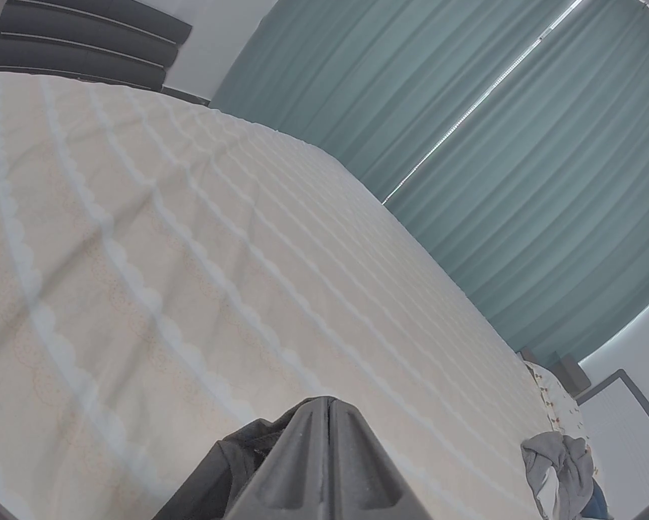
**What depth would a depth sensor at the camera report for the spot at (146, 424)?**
123 mm

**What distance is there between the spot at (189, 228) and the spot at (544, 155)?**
1764 mm

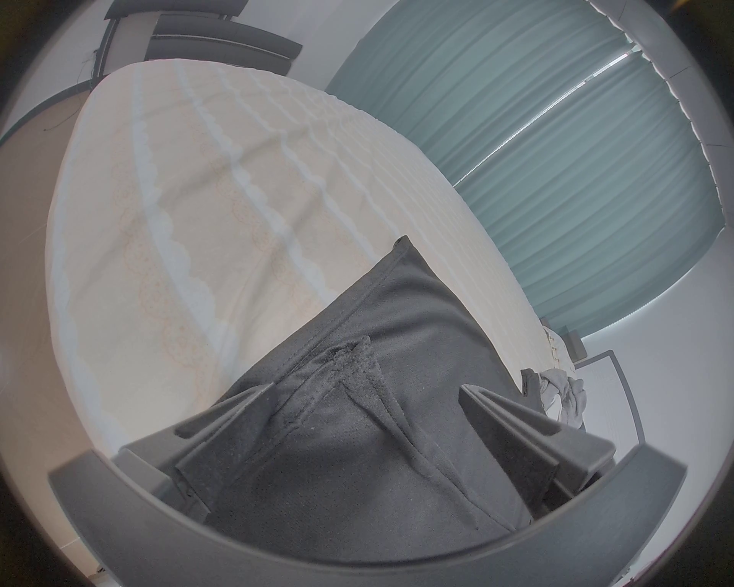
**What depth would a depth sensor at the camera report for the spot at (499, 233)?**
1311 mm

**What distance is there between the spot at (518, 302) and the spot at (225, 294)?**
911 mm

